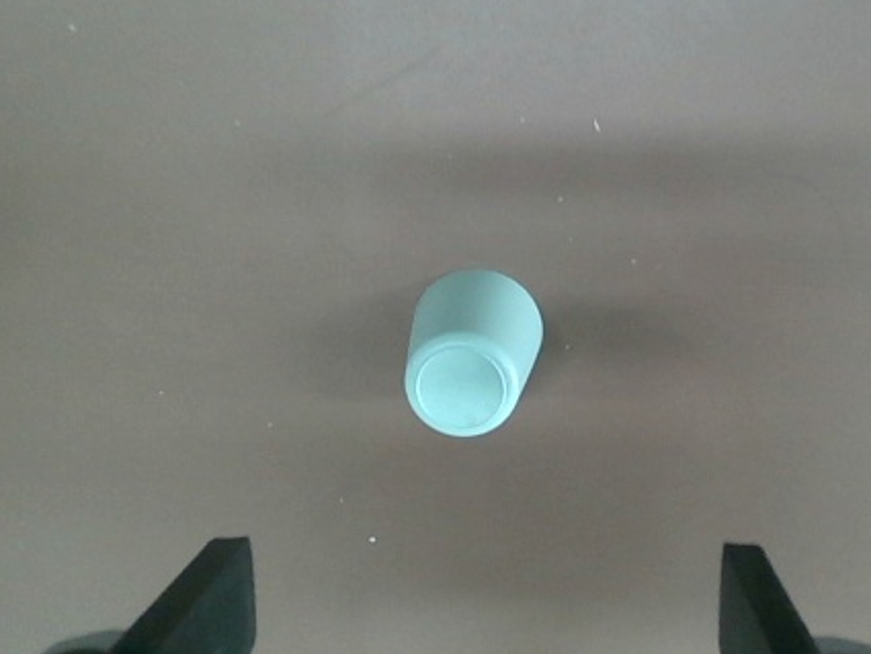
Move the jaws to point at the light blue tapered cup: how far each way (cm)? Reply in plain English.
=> For the TCP to aim directly at the light blue tapered cup, the required in-plane correction is 2.2 cm left and 0.6 cm up.
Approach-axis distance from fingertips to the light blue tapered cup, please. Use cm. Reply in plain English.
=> The forward distance from the fingertips along the gripper's pointing direction to the light blue tapered cup is 22.6 cm.
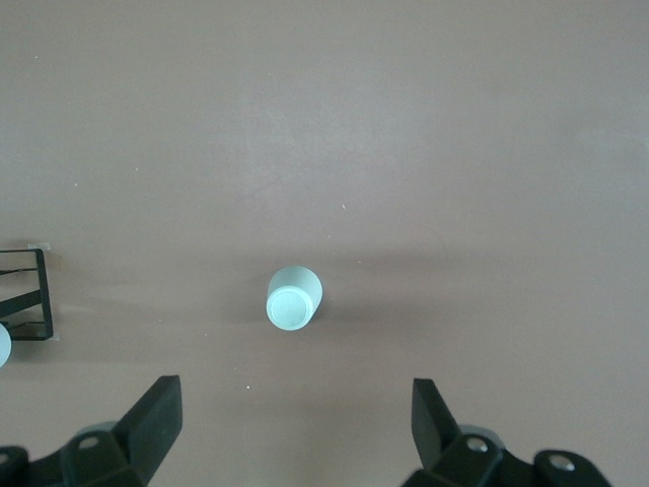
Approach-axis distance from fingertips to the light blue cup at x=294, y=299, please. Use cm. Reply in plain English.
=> The forward distance from the fingertips along the gripper's pointing direction to the light blue cup at x=294, y=299 is 29.8 cm.
